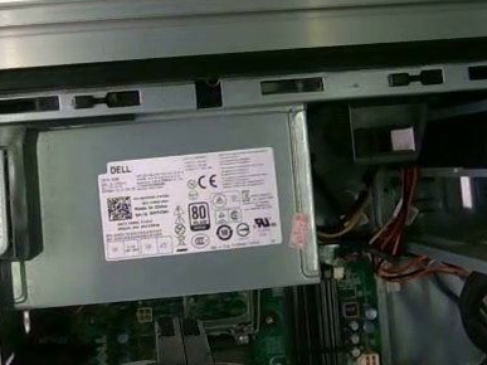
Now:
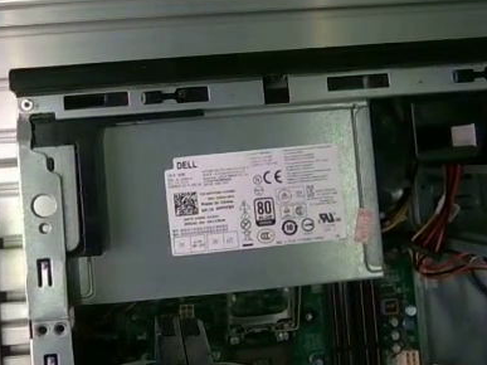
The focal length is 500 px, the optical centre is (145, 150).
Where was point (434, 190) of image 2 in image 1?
[396, 193]
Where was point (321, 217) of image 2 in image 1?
[256, 221]
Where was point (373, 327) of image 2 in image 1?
[333, 331]
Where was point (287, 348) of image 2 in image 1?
[247, 351]
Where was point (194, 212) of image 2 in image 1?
[128, 216]
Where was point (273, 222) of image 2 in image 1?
[208, 227]
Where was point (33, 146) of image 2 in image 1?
out of view
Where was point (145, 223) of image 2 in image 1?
[78, 228]
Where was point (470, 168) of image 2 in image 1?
[425, 171]
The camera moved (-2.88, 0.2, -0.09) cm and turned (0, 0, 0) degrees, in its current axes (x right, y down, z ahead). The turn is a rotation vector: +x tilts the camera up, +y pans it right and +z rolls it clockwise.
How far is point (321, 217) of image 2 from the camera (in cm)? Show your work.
Same point in image 1: (256, 221)
Lens distortion: small
Without the rotation = (256, 221) rotated by (0, 0, 0) degrees = (256, 221)
Shift in x = 256 - 321 = -65 px
Pixels from centre = 256 - 145 = 111 px
Depth = (focal length * move right - pixels from centre * move ahead) / shift = (500 * (-2.88) - 111 * (-0.09)) / (-65) = (-1440 - (-9.99)) / (-65) = -1430.01 / (-65) = 22.0 cm
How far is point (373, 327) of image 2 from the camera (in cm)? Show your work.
Same point in image 1: (333, 331)
Lens distortion: small
Without the rotation = (333, 331) rotated by (0, 0, 0) degrees = (333, 331)
Shift in x = 333 - 373 = -40 px
Pixels from centre = 333 - 145 = 188 px
Depth = (focal length * move right - pixels from centre * move ahead) / shift = (500 * (-2.88) - 188 * (-0.09)) / (-40) = (-1440 - (-16.92)) / (-40) = -1423.08 / (-40) = 35.6 cm
